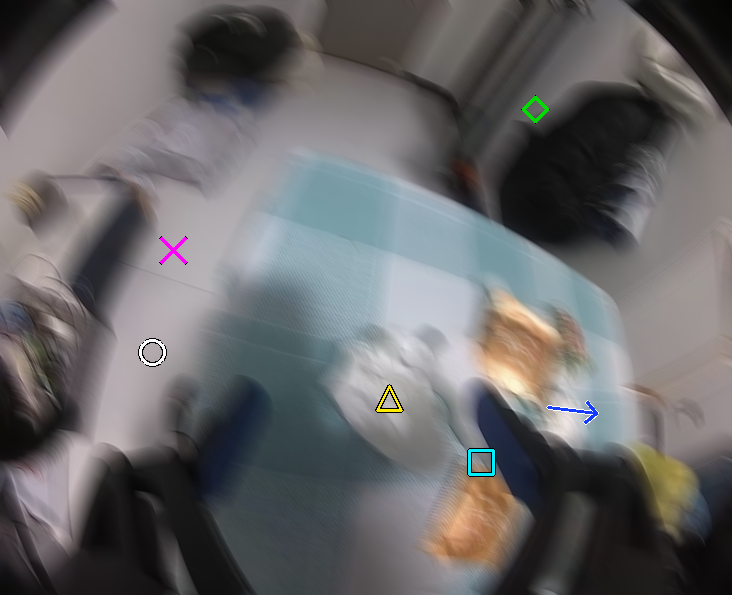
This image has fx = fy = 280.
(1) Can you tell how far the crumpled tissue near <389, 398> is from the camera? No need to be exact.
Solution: It's 12 cm away.
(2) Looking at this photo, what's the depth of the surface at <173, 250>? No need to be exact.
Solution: Looks like 55 cm.
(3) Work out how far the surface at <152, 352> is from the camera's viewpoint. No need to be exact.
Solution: That's 45 cm.
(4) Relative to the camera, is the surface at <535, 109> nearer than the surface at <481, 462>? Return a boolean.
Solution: False
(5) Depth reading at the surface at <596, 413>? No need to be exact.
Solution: That's 20 cm.
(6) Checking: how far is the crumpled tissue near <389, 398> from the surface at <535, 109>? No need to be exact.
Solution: Somewhere around 101 cm.
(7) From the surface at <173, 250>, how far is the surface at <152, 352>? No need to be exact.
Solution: 25 cm
